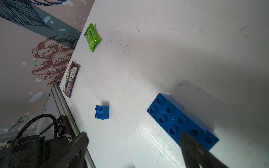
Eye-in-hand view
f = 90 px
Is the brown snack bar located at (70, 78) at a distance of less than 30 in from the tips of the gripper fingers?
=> yes
